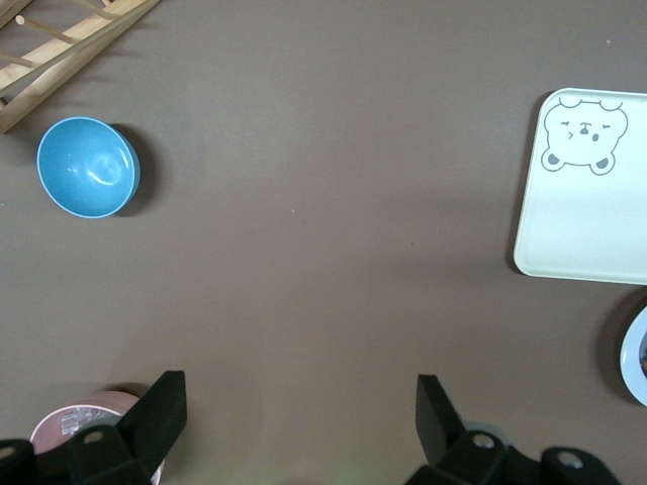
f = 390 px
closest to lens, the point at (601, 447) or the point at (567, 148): The point at (567, 148)
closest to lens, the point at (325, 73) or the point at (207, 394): The point at (325, 73)
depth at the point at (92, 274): 61.5 cm
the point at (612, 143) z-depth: 54.6 cm
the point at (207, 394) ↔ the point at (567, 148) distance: 67.2 cm
